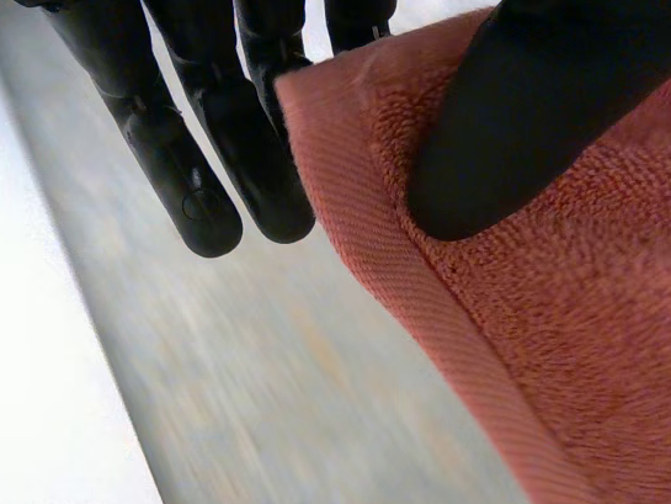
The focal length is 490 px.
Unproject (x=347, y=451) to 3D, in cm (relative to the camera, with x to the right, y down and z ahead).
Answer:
(1.2, 19.5, 47.3)

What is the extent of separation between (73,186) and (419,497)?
0.637 m

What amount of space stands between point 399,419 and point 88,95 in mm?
699

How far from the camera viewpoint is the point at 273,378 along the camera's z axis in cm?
51.8

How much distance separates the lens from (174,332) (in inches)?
22.72

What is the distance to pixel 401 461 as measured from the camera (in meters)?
0.456

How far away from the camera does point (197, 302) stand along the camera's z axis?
22.92 inches

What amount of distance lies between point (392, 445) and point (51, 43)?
880mm

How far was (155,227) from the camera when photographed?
0.647m

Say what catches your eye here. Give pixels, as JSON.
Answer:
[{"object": "towel", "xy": [611, 354]}]

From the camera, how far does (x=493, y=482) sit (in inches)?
16.97

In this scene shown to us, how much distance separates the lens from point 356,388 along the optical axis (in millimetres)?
491

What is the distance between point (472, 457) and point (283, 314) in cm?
24.0

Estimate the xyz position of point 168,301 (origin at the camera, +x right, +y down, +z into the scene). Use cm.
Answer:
(-20.6, 6.1, 59.6)

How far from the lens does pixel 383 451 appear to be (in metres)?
0.463
